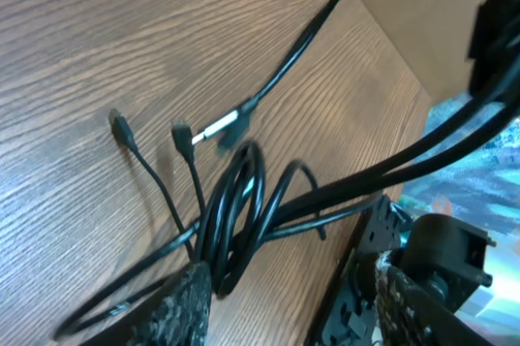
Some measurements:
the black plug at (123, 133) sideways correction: 16 centimeters left
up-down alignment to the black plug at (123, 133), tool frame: 4 centimeters down
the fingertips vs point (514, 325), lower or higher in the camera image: higher
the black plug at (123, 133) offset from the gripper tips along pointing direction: 22 centimeters
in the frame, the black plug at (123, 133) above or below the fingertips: above
